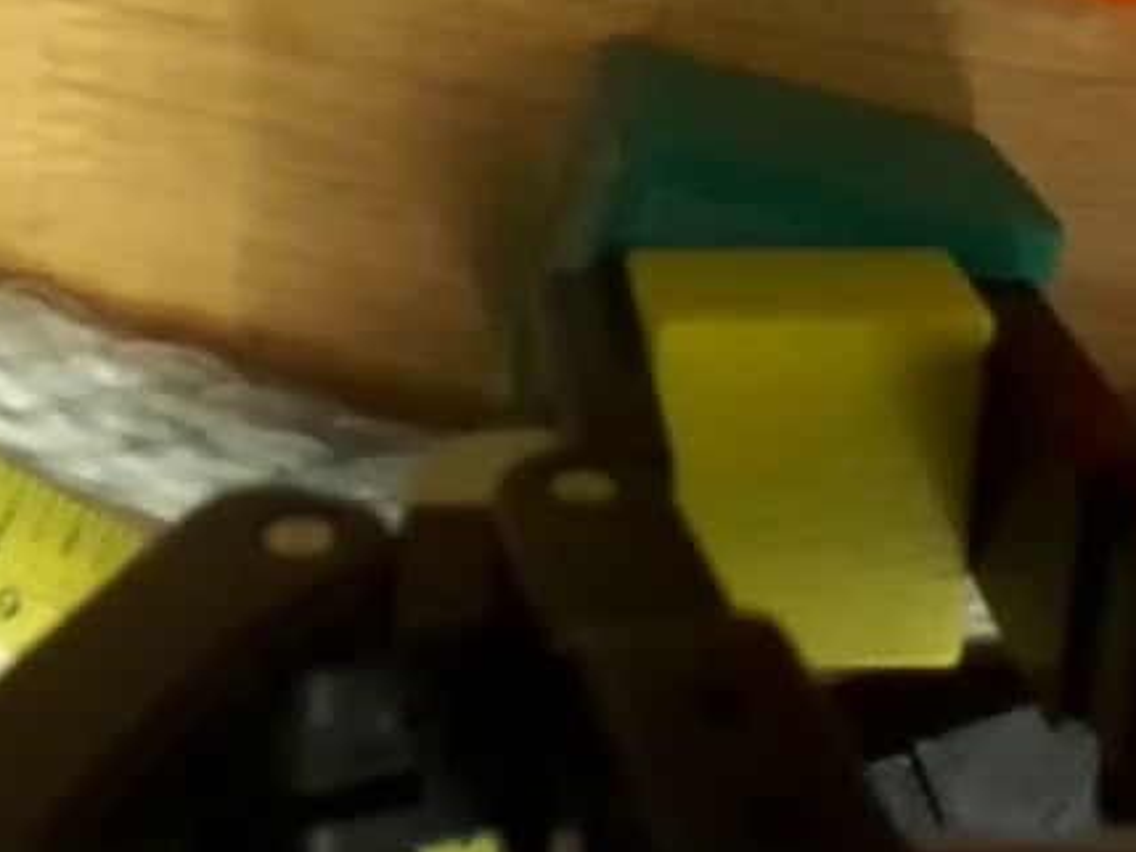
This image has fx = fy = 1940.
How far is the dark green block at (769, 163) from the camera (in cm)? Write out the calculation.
Actual span ≈ 4.1 cm
Edges: (572, 155), (1019, 174)
Apparent span = √((1019 - 572)² + (174 - 155)²) = 447 px
Depth = focal length × actual span / apparent span = 1940 × 4.1 / 447 = 17.8 cm
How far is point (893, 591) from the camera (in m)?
0.157
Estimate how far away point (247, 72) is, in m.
0.193
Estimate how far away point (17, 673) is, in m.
0.106
